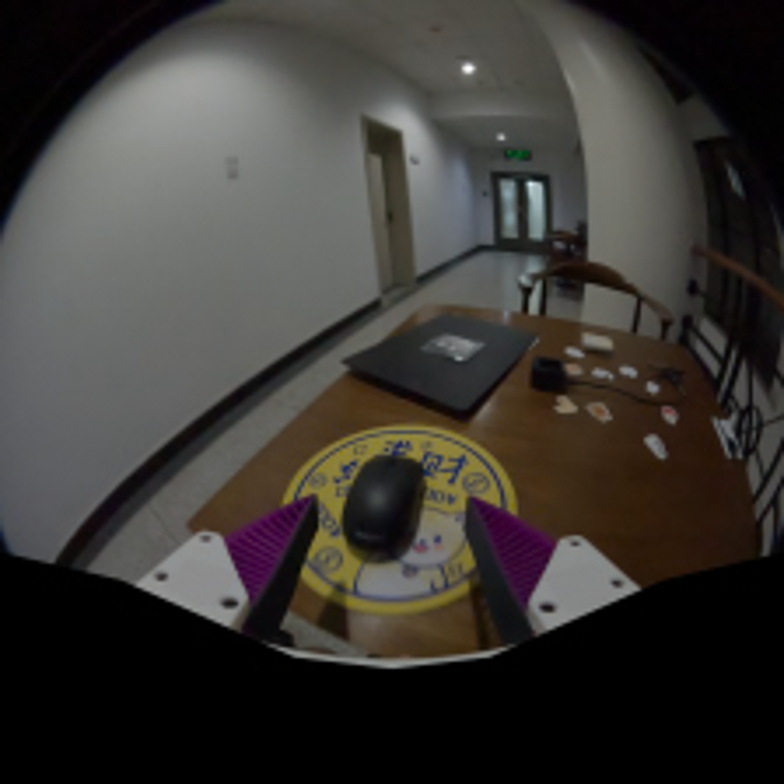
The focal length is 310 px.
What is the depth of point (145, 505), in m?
1.151
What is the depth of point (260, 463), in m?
0.333
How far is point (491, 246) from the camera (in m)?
5.979
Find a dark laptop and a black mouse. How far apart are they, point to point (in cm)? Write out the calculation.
Dark laptop: at (449, 362), depth ≈ 47.7 cm
Black mouse: at (383, 509), depth ≈ 22.5 cm
Difference in the image plane ≈ 16.8 cm
Depth difference = 47.7 - 22.5 = 25.2 cm
Total distance = √(difference in the image plane² + depth difference²) = √(16.8² + 25.2²) = 30.3 cm
